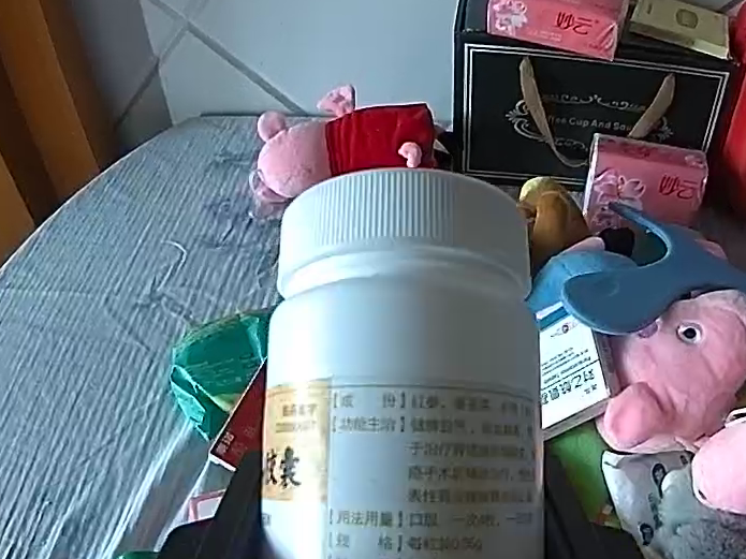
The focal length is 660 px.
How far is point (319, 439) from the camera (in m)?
0.090
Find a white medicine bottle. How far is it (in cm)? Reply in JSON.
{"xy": [403, 424], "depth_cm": 8.8}
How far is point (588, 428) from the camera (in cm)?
41.4
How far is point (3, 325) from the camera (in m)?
0.607
